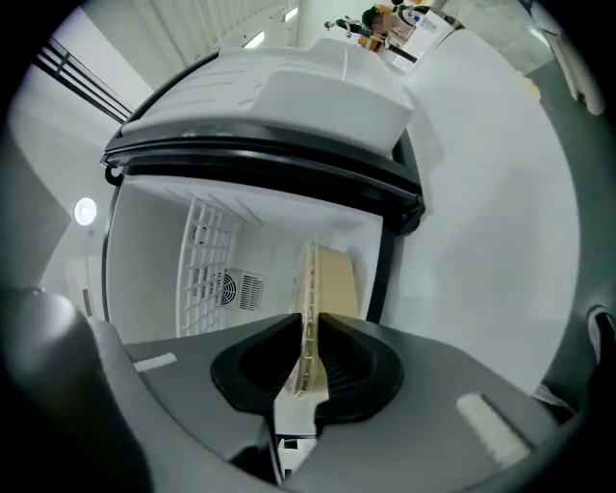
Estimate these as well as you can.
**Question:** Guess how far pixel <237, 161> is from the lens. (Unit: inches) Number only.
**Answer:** 4.7

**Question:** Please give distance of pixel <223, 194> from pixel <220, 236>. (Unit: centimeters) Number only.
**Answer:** 14.9

